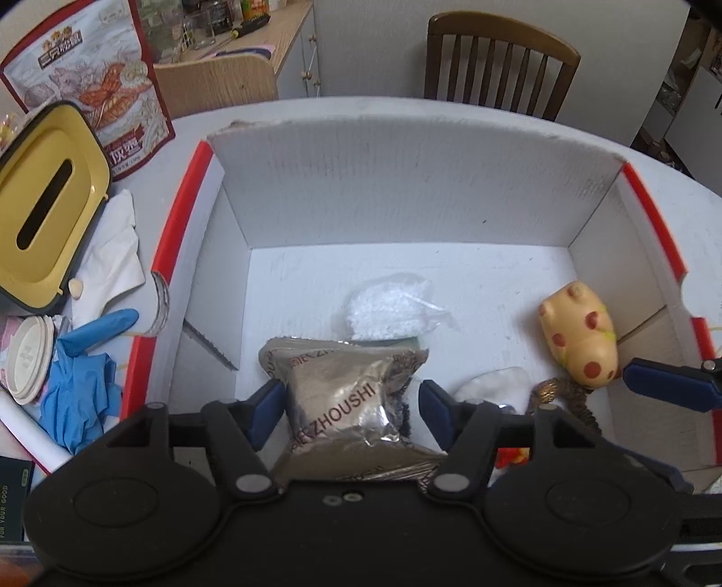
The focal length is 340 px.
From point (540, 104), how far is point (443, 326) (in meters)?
1.003

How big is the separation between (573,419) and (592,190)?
0.195 metres

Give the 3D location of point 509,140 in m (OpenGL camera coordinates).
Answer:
(0.093, 0.100, -0.168)

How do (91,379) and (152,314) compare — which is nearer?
(91,379)

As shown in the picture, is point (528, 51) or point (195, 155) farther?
point (528, 51)

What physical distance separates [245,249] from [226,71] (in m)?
0.281

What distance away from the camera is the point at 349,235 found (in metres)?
0.246

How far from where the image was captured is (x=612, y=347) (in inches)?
6.63

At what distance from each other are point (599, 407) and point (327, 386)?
20.3cm

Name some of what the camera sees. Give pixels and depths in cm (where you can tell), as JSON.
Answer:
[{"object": "blue gloves", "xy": [81, 384], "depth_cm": 17.3}, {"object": "white box", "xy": [406, 198], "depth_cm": 21.5}, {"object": "clear bag", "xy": [388, 307]}, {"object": "silver packet", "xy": [343, 407], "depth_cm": 12.9}]

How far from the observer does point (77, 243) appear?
0.788ft

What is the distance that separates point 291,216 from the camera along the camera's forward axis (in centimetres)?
22.5

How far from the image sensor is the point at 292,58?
18.00 inches

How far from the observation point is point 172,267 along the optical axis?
130 mm

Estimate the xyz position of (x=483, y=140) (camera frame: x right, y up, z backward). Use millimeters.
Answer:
(76, 99, -171)

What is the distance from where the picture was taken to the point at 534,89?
29.23 inches

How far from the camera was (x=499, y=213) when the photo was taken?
223mm

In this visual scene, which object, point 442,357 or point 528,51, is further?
point 528,51
